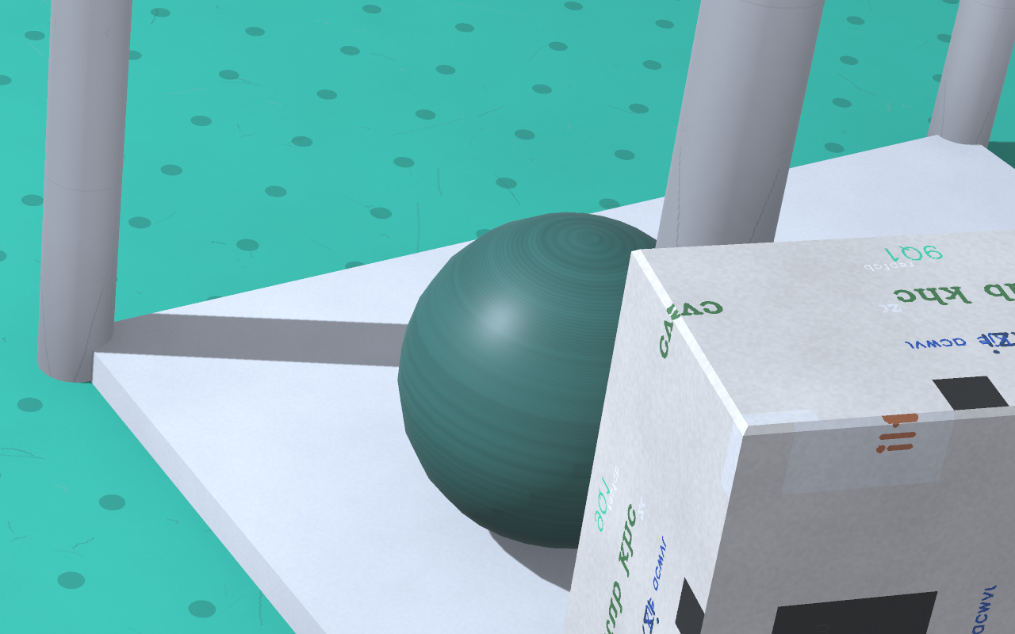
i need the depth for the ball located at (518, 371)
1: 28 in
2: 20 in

2

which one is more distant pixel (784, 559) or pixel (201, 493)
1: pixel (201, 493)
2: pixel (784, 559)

1

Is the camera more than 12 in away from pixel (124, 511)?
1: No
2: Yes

2

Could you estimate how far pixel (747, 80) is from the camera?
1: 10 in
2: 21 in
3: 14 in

3

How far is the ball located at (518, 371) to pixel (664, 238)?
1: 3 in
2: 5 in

2

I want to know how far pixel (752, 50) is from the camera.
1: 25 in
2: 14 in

2

